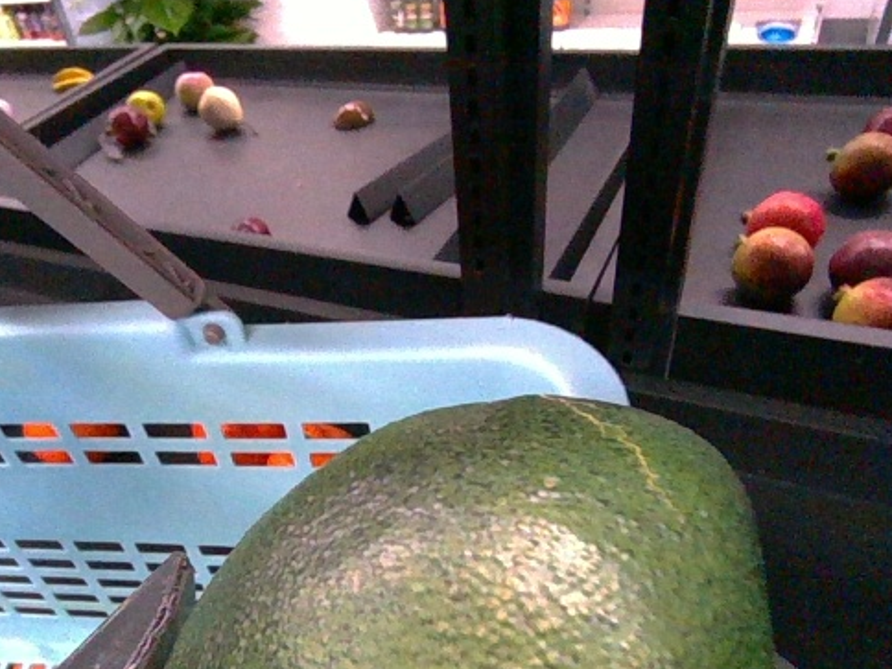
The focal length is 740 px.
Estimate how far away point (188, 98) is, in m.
1.49
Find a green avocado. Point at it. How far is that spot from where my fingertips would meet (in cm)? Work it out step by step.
Where the fingertips would meet: pixel (404, 581), depth ≈ 10.0 cm
Green avocado: pixel (478, 638), depth ≈ 5.9 cm
Forward = object depth − fingertip depth = 5.9 − 10.0 = -4.1 cm
Right of the fingertips ≈ 0.3 cm
Down from the fingertips ≈ -0.4 cm
Total distance = √(forward² + right² + down²) = √((-4.1)² + 0.3² + (-0.4)²) = 4.1 cm
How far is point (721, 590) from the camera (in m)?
0.06
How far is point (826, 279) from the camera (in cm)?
78.8
